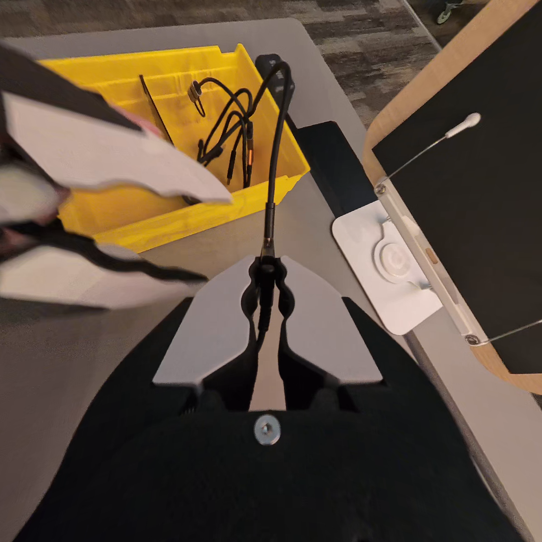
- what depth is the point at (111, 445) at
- 51 mm
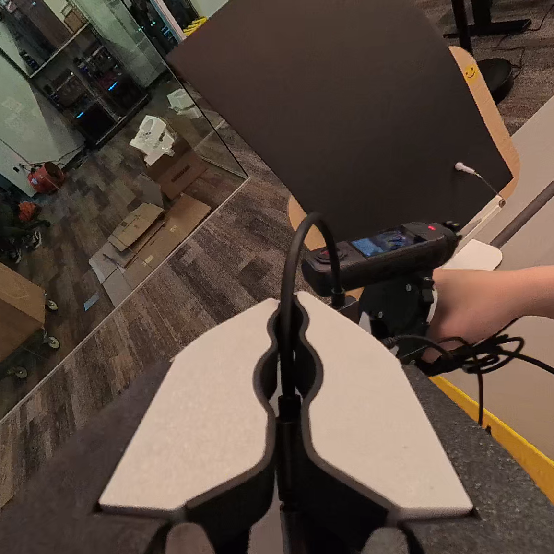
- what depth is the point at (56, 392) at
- 2649 mm
